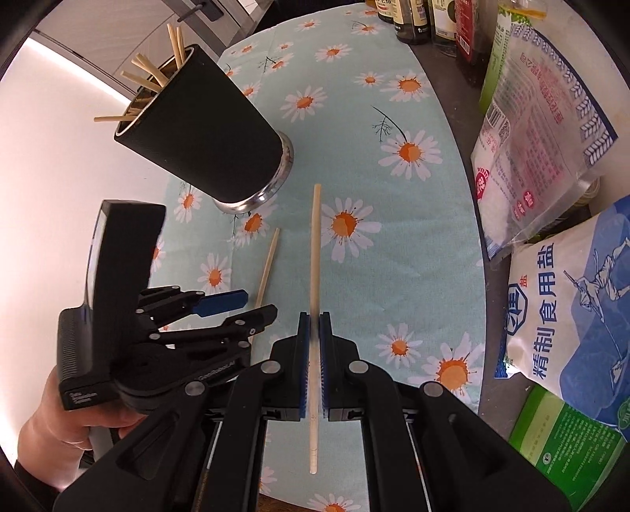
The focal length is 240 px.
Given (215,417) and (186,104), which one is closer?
(215,417)

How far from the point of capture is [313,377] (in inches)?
5.19

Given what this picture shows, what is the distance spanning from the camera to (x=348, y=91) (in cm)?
24.5

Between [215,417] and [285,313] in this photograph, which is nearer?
[215,417]

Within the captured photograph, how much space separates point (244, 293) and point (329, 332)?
143 mm

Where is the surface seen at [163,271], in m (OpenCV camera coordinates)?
(-0.213, 0.014, 0.300)

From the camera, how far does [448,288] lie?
0.560 feet

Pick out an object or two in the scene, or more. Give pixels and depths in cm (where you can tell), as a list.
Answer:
- black cup [205,134]: 15.8 cm
- chopstick [314,252]

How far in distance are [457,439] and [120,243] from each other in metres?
0.139

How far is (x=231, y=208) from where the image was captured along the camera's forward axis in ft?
0.861

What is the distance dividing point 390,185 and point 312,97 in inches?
6.73

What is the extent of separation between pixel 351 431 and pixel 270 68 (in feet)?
1.702

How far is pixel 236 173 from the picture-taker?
8.31 inches

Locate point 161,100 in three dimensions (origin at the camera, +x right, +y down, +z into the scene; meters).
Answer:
(-0.103, -0.110, 0.113)

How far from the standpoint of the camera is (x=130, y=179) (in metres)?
1.106

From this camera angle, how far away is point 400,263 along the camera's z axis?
0.190 m

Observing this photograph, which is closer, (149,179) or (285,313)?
(285,313)

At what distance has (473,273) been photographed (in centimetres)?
16.4
